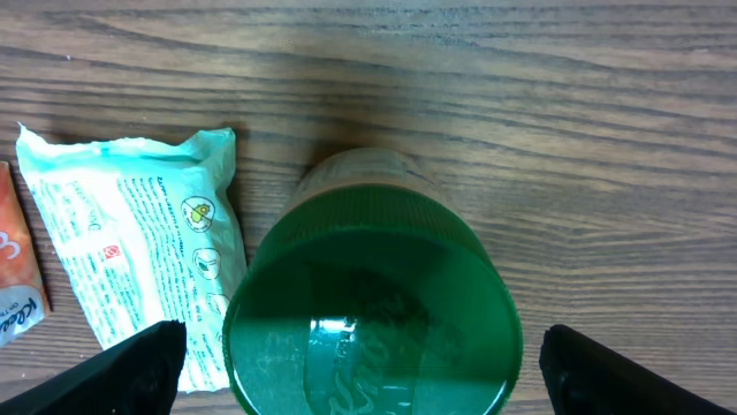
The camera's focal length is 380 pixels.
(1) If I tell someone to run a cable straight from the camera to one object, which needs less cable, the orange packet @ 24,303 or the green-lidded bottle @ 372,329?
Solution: the green-lidded bottle
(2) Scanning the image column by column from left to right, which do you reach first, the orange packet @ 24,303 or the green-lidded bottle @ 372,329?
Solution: the orange packet
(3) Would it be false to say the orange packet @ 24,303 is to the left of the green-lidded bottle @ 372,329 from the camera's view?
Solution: no
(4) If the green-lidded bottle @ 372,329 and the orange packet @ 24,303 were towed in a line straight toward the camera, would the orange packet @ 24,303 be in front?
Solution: no
